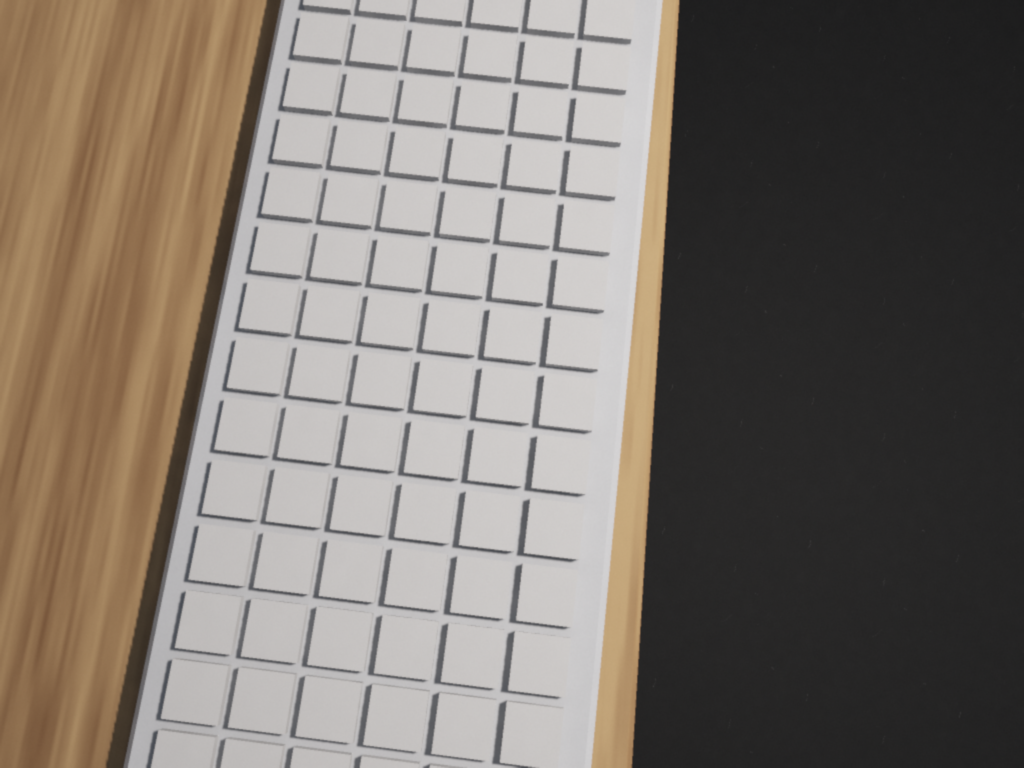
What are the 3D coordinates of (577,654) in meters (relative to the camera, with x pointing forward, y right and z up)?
(0.245, 0.019, -0.077)

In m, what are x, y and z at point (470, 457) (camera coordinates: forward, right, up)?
(0.258, -0.012, -0.022)

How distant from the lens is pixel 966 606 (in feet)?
3.475

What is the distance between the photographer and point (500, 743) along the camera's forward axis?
240 millimetres

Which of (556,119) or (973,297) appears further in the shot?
(973,297)

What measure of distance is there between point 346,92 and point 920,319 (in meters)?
1.047

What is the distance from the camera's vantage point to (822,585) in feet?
3.494

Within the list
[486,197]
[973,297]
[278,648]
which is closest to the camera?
[278,648]

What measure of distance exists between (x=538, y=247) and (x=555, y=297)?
18mm

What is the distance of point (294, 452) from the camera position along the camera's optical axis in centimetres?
25.5

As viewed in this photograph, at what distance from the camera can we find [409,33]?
0.290 m

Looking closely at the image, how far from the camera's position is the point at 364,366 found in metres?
0.261

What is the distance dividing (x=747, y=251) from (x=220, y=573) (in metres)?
1.028

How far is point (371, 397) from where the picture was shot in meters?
0.259

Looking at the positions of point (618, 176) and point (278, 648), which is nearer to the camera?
point (278, 648)

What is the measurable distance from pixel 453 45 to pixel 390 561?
16.9 cm

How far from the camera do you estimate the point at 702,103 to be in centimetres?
121.2

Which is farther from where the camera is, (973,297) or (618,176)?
(973,297)

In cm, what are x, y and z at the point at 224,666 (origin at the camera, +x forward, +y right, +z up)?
(24.2, -8.1, -8.0)

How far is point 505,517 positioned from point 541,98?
136mm

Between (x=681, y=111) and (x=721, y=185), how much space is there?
0.406 feet

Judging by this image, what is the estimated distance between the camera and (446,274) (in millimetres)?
267

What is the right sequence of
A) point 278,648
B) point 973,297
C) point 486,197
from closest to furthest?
point 278,648 → point 486,197 → point 973,297
